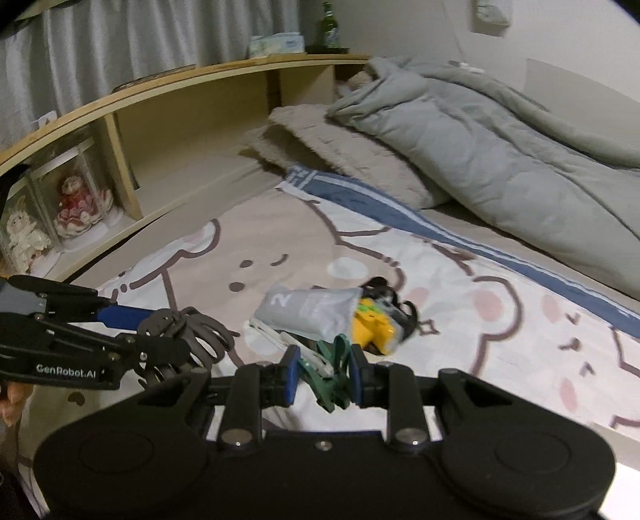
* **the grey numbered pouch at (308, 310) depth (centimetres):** 34.3
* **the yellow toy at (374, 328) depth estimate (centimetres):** 33.8
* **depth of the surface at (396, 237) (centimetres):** 49.4
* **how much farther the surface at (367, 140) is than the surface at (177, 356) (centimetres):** 39.9
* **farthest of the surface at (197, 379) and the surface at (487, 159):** surface at (487, 159)
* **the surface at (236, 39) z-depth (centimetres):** 76.6
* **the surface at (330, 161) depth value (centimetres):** 58.7
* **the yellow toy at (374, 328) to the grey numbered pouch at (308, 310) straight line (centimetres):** 7.9
